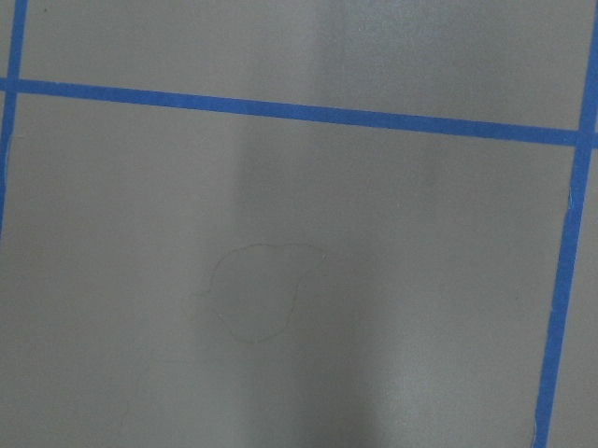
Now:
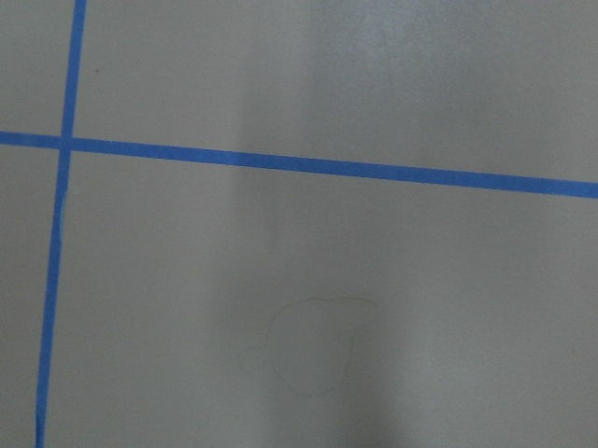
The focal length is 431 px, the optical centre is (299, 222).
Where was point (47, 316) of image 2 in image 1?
out of view
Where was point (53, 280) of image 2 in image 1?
out of view
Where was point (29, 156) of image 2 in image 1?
out of view
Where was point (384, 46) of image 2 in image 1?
out of view
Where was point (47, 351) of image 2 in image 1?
out of view
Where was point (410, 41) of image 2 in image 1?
out of view
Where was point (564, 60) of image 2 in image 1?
out of view
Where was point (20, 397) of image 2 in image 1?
out of view
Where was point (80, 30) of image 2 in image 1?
out of view
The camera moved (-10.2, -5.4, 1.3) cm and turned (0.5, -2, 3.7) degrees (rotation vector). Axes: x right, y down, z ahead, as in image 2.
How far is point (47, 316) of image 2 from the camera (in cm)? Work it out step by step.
Same point in image 1: out of view, so can't triangulate
Depth ≈ 33.5 cm
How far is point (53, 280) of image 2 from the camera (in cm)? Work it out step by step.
Same point in image 1: out of view, so can't triangulate
Depth ≈ 33.3 cm
